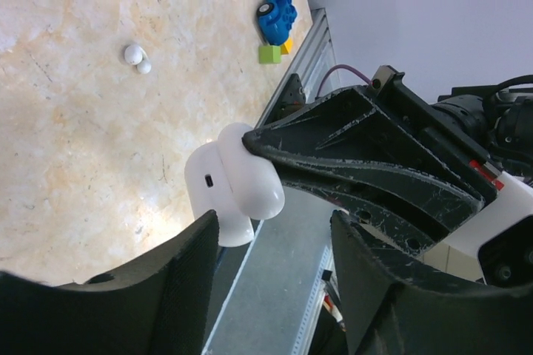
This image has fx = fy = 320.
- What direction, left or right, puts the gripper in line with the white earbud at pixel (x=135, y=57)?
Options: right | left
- left
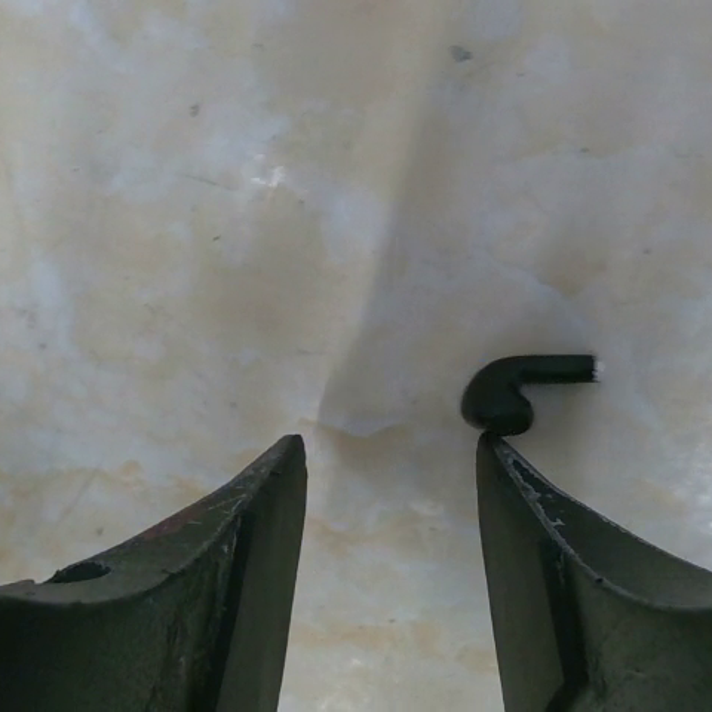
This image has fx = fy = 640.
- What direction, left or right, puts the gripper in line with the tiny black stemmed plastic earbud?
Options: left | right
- right
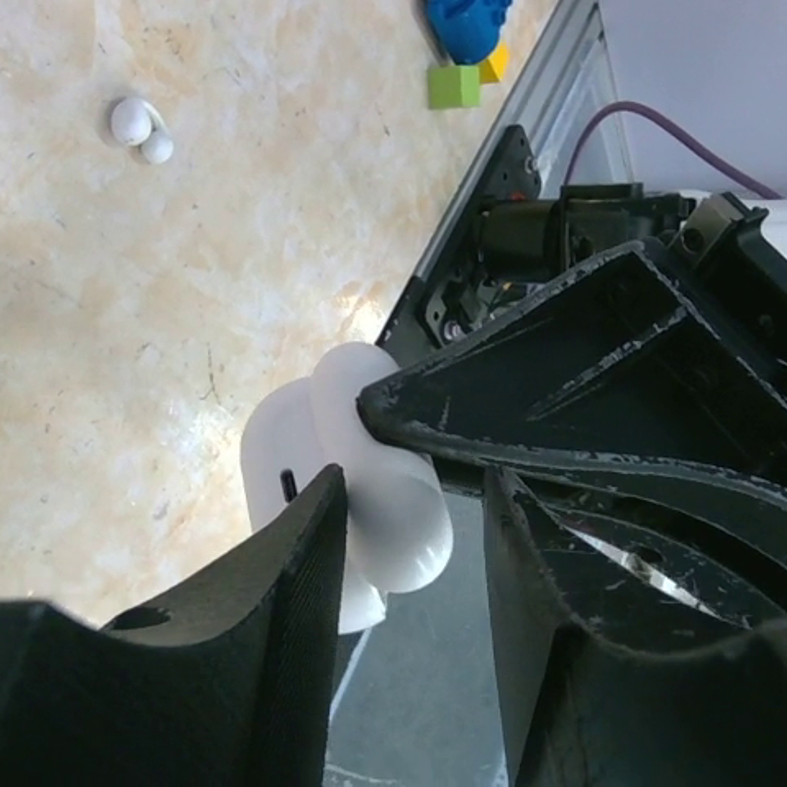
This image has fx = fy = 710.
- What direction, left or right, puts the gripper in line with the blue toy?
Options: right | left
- right
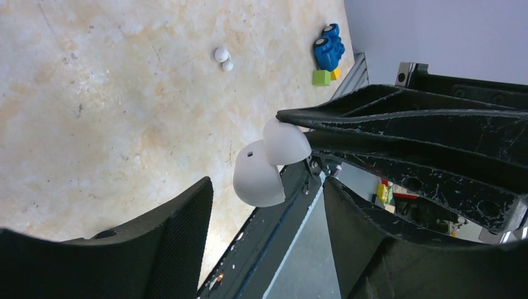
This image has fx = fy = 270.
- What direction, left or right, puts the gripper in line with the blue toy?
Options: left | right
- right
